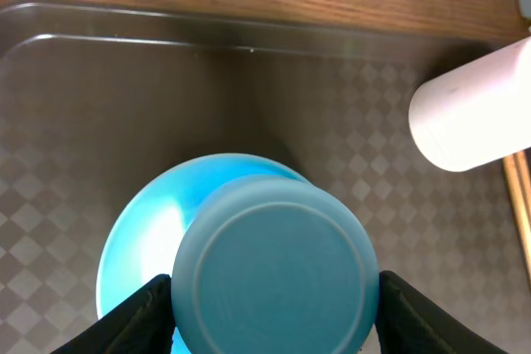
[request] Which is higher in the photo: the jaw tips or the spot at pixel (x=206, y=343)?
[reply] the jaw tips
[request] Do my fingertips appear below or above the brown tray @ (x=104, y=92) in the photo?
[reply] below
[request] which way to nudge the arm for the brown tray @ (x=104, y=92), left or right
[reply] left
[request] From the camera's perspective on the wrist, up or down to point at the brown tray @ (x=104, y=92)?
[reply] up
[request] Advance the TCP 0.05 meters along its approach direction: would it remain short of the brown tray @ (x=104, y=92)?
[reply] yes
